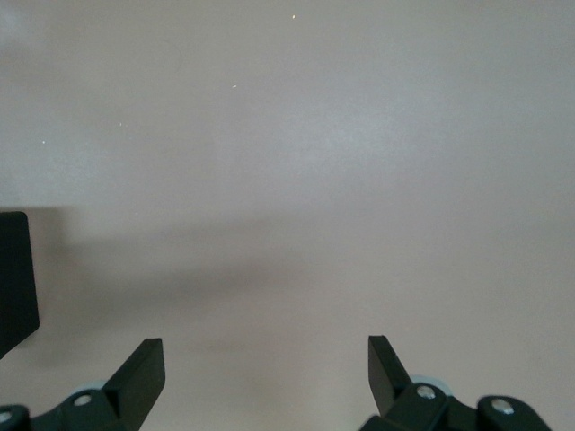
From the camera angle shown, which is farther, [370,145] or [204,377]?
[204,377]

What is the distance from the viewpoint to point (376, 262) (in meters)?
0.611

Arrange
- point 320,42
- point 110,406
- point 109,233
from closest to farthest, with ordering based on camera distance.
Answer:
point 110,406
point 320,42
point 109,233

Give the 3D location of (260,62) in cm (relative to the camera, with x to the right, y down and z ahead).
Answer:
(-4.9, -25.6, 57.3)

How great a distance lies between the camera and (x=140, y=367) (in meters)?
0.126

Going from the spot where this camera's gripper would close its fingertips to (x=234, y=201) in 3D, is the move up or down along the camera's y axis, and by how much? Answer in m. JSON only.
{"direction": "up", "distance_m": 0.086}

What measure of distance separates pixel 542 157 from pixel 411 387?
0.635 meters

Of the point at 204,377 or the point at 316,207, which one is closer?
the point at 316,207

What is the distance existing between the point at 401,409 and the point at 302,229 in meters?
0.506

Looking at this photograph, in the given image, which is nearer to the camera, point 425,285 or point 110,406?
point 110,406

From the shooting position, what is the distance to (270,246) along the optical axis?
24.06 inches

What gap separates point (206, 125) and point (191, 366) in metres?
0.438

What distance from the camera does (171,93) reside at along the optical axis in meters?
0.581

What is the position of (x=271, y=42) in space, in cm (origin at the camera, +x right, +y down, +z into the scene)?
(-3.0, -28.7, 56.9)

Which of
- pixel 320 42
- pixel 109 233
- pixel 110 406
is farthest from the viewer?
pixel 109 233

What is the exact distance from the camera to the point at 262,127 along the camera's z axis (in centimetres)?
58.6

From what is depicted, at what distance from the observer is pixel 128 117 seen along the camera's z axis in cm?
58.7

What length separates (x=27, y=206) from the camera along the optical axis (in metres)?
0.608

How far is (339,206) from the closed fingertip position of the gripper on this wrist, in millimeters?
454

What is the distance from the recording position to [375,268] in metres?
0.613

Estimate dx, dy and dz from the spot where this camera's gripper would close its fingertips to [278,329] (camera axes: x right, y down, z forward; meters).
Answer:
(-0.009, 0.143, 0.465)

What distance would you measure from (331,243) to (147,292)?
0.342 meters

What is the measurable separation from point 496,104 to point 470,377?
1.602ft

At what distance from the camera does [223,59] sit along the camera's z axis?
1.881 feet

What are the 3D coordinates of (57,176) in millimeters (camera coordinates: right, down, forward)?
(-405, -71, 601)

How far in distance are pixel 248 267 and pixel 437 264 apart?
1.097 feet

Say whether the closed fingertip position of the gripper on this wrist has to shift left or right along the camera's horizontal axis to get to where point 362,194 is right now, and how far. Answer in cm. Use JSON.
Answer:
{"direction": "right", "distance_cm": 13.6}
